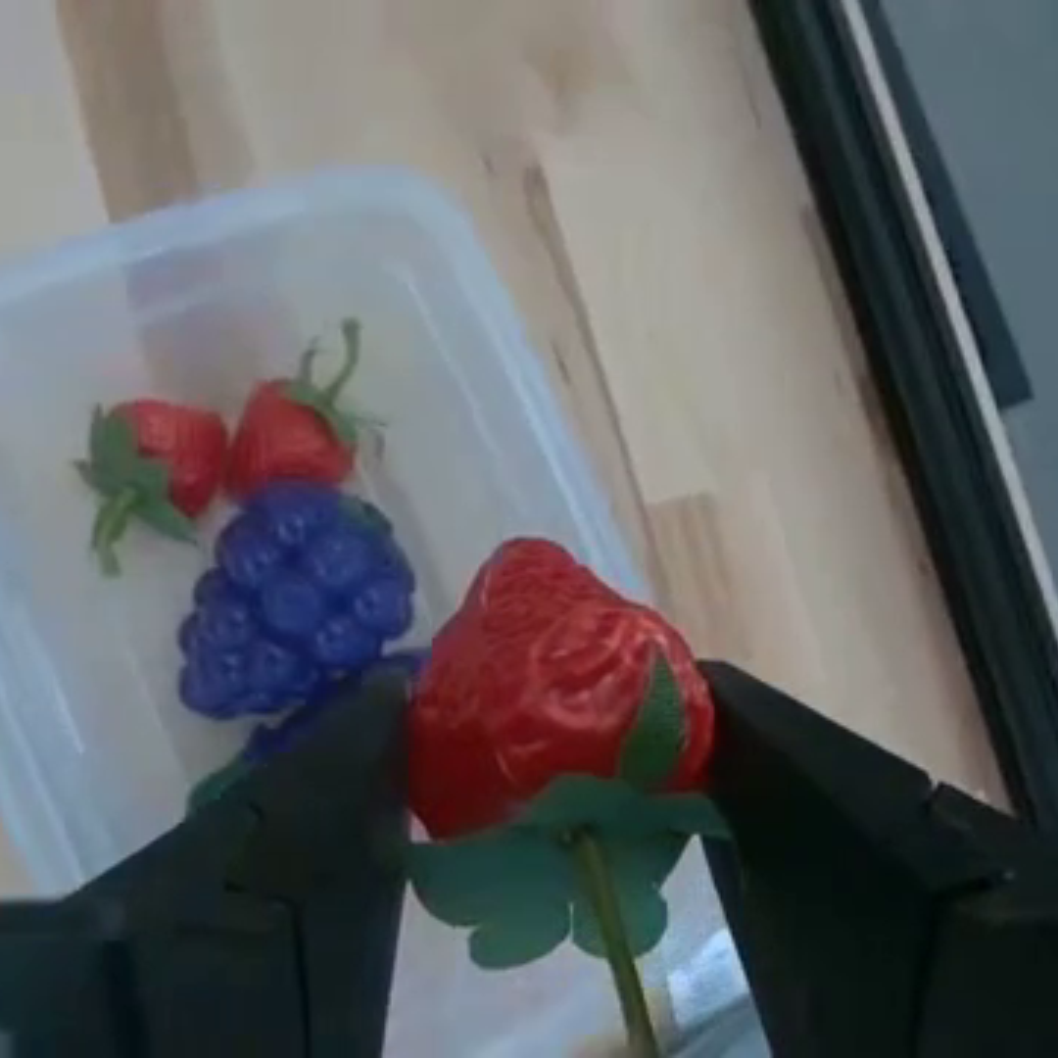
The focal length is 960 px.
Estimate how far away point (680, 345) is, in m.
0.30
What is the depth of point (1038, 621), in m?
0.30
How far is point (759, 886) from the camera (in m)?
0.09
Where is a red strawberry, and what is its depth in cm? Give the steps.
Pixel: (551, 648)
Edges: (413, 703), (687, 648)
Size in the image = √((687 − 413)² + (703 − 648)²) = 279 px
True size ≈ 2.8 cm
Depth = focal length × true size / size in the image = 960 × 2.8 / 279 = 9.6 cm
